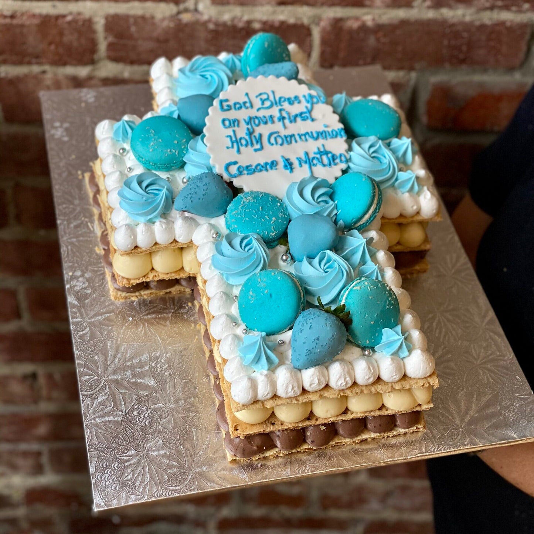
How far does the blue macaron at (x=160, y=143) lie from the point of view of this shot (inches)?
32.7 inches

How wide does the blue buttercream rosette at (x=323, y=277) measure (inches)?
1.5 inches

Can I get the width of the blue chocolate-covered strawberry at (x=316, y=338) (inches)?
1.4 inches

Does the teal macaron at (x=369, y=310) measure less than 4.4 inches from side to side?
yes

